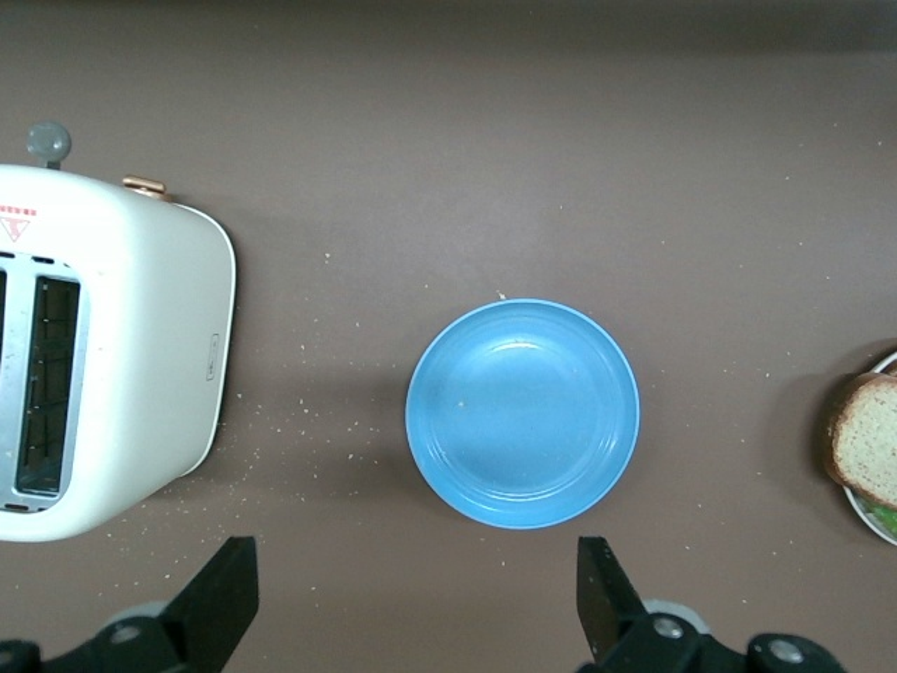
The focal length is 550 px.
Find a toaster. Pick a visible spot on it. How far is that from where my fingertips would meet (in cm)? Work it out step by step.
Where the fingertips would meet: pixel (419, 548), depth ≈ 16.4 cm
Toaster: pixel (119, 274), depth ≈ 30.9 cm
Forward = object depth − fingertip depth = 30.9 − 16.4 = 14.5 cm
Right of the fingertips ≈ -18.1 cm
Down from the fingertips ≈ -10.2 cm
Total distance = √(forward² + right² + down²) = √(14.5² + (-18.1)² + (-10.2)²) = 25.3 cm
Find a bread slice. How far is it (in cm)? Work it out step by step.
Pixel: (861, 461)
Opposite edges: (861, 376), (861, 494)
Apparent span = 494 − 376 = 118 px
True span ≈ 10.3 cm
Distance = focal length × true span ÷ apparent span = 550 × 10.3 ÷ 118 = 48.0 cm
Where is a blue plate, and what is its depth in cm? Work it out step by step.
Pixel: (522, 410)
Opposite edges: (407, 413), (638, 413)
Apparent span = 638 − 407 = 231 px
True span ≈ 19.7 cm
Distance = focal length × true span ÷ apparent span = 550 × 19.7 ÷ 231 = 46.9 cm
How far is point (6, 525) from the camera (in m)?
0.32
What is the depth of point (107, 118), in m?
0.46
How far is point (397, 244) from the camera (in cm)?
47.1
